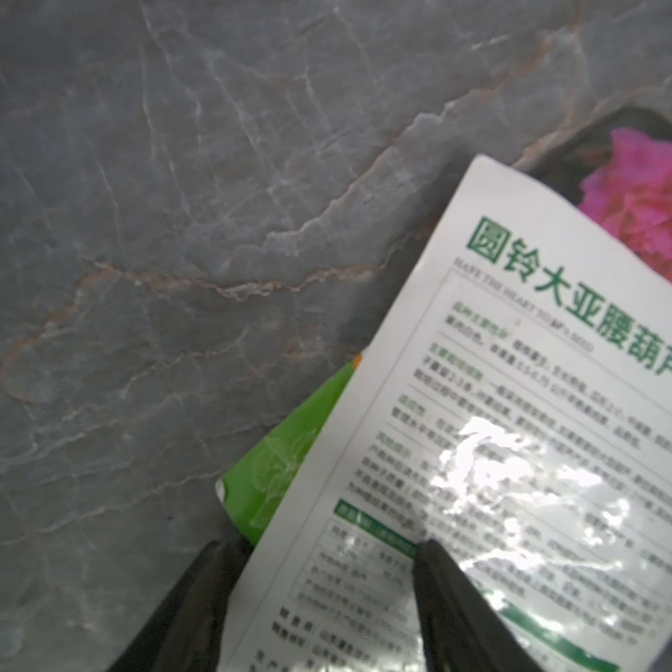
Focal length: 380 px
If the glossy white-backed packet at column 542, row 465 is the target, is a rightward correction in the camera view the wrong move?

no

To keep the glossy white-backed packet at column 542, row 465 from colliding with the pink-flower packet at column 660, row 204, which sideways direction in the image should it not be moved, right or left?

right

